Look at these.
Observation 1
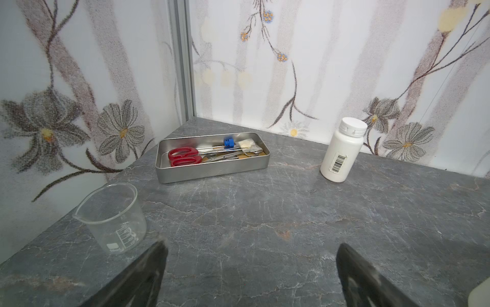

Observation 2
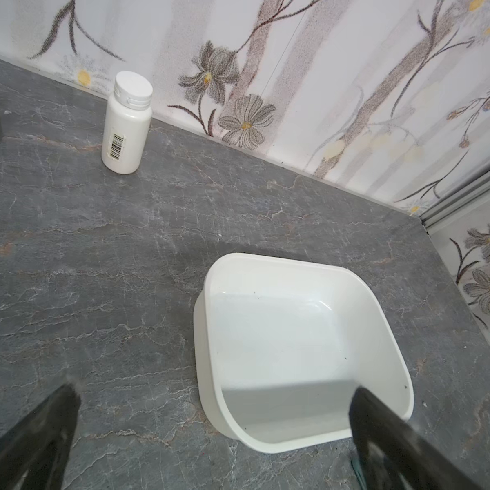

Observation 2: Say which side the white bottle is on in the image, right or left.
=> left
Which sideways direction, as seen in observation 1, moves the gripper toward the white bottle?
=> right
